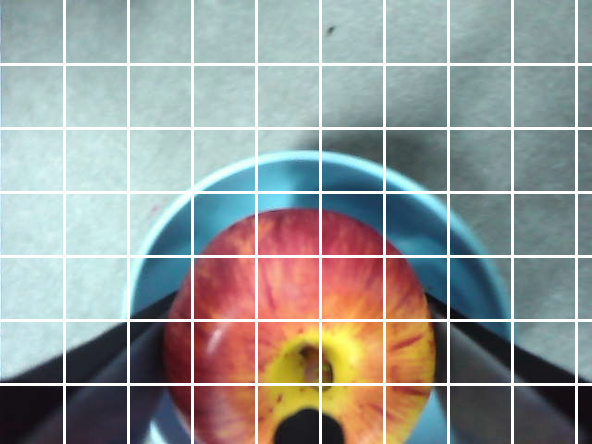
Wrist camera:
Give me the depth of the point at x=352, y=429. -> Looks like 9.1 centimetres.
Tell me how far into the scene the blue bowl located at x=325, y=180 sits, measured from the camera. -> It's roughly 14.5 centimetres from the lens.
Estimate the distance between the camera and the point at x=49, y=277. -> That's 20.5 centimetres.
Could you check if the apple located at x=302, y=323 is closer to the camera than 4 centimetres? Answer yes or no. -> No.
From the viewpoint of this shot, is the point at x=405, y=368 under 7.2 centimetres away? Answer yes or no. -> No.
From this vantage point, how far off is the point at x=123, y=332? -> Estimated at 9.8 centimetres.
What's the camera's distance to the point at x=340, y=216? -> Roughly 10.3 centimetres.
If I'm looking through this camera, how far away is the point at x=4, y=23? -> Roughly 19.8 centimetres.
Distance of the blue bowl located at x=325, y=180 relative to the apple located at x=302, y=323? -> Straight line: 6.7 centimetres.
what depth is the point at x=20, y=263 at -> Looks like 20.7 centimetres.
